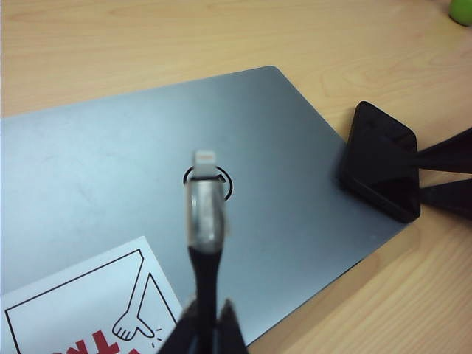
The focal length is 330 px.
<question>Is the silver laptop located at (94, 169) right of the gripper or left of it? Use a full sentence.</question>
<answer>The silver laptop located at (94, 169) is positioned to the gripper's left.</answer>
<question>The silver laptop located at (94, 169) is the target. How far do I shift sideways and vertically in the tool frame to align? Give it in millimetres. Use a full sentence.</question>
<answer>To line the gripper up with the silver laptop located at (94, 169) in its own frame, it should move 101 millimeters to the left and 35 millimeters down.</answer>
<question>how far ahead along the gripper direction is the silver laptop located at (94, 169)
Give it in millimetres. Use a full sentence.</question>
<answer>Counting only the direction the gripper points, the silver laptop located at (94, 169) is ahead of the jaw tips by 152 millimeters.</answer>
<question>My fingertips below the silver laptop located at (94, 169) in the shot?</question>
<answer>Yes.</answer>
